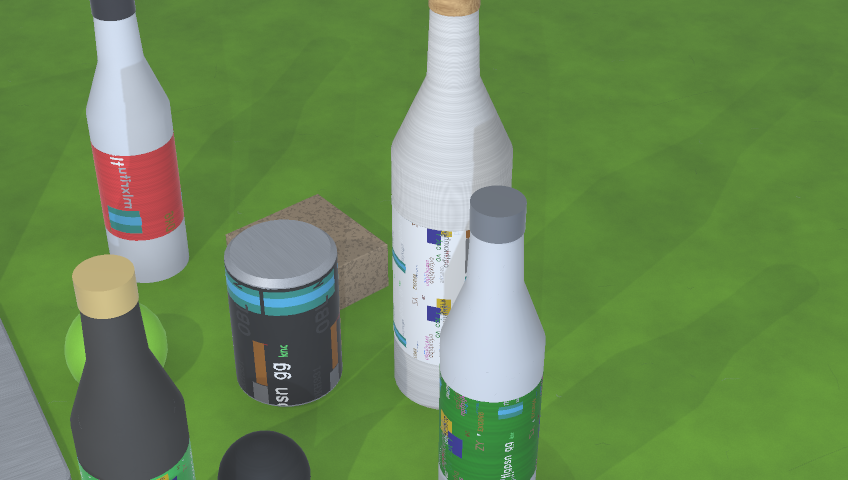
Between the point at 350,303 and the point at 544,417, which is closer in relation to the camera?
the point at 544,417

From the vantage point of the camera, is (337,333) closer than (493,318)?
No

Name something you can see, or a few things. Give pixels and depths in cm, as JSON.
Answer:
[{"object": "bottle", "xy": [134, 149], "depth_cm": 95.3}]

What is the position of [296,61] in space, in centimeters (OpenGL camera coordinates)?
(-12.5, 17.5, -131.0)

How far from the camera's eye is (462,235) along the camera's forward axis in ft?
2.701

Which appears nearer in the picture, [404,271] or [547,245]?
[404,271]

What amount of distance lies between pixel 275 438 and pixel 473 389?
139 millimetres

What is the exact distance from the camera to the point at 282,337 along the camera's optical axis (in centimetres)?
87.0

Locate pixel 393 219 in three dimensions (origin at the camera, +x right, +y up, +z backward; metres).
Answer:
(-0.019, 0.013, -0.851)

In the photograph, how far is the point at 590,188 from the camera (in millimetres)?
1129

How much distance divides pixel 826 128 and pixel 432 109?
550mm

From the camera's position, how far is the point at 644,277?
103.0cm

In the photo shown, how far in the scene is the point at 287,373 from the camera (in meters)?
0.889

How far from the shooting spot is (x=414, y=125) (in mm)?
804

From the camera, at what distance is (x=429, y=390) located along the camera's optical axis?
902 mm

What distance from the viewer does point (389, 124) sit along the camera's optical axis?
47.78 inches

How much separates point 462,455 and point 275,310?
0.162 m

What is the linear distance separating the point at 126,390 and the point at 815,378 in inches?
19.65
